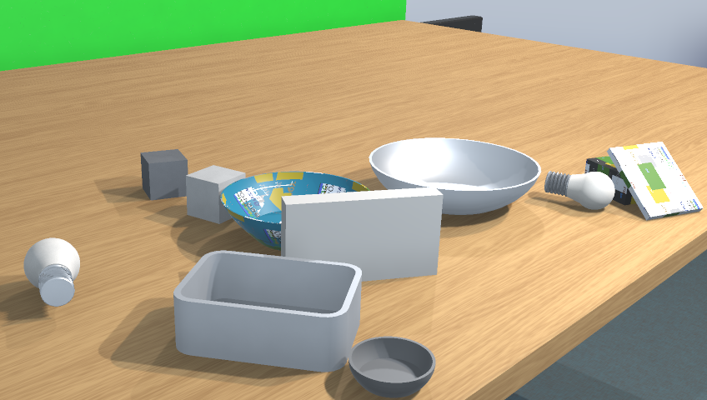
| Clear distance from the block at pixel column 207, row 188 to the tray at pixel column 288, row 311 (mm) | 165 mm |
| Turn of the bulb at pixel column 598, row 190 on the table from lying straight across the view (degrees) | 29° |
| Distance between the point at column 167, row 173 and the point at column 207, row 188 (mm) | 81 mm |
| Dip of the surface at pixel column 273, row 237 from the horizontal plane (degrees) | 50° |
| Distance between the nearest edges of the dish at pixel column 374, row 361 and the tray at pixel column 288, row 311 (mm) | 6 mm |
